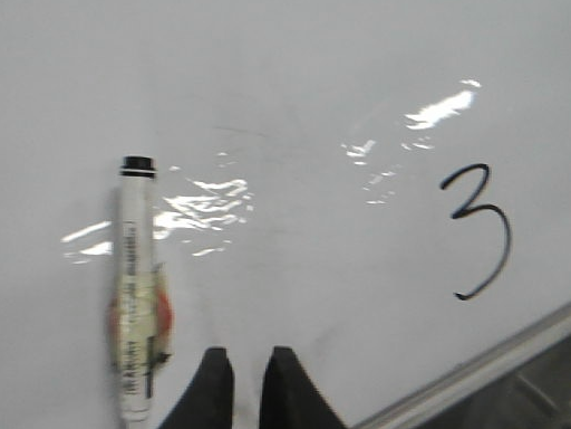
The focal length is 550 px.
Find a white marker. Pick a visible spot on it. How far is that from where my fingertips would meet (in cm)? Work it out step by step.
Where the fingertips would meet: pixel (246, 387), depth ≈ 11.6 cm
White marker: pixel (137, 276), depth ≈ 24.7 cm
Ahead = object depth - fingertip depth = 24.7 - 11.6 = 13.1 cm
Right of the fingertips ≈ -4.9 cm
Down from the fingertips ≈ -1.3 cm
Straight-line distance = √(ahead² + right² + down²) = √(13.1² + (-4.9)² + (-1.3)²) = 14.0 cm
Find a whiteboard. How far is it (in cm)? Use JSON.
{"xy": [306, 118], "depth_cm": 29.8}
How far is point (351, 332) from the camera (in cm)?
31.2
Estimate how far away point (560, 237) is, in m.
0.366
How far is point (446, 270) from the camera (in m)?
0.334
